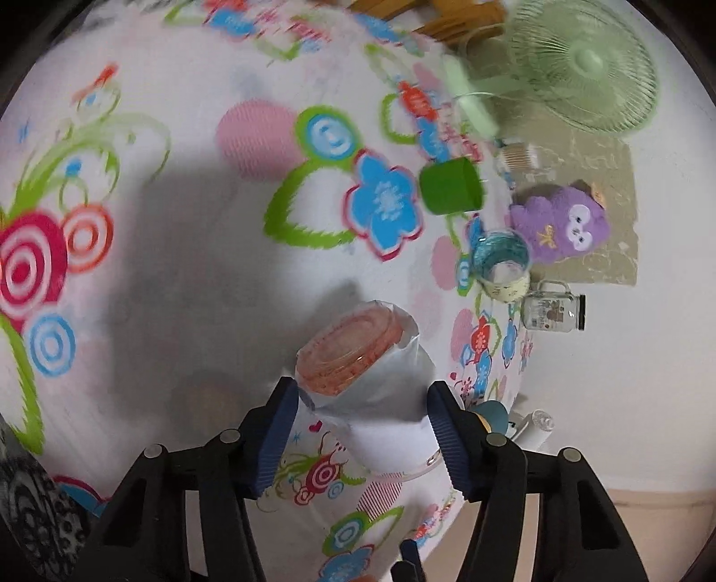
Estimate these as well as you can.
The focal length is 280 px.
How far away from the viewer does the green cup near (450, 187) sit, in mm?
Roughly 209 millimetres.
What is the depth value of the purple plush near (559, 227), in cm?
Approximately 38.4 centimetres.
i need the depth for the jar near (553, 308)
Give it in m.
Close to 0.444 metres.
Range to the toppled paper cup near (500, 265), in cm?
29.5 centimetres or so.
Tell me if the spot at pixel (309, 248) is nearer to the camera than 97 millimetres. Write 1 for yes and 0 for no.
0
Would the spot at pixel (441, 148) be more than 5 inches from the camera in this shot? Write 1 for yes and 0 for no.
1
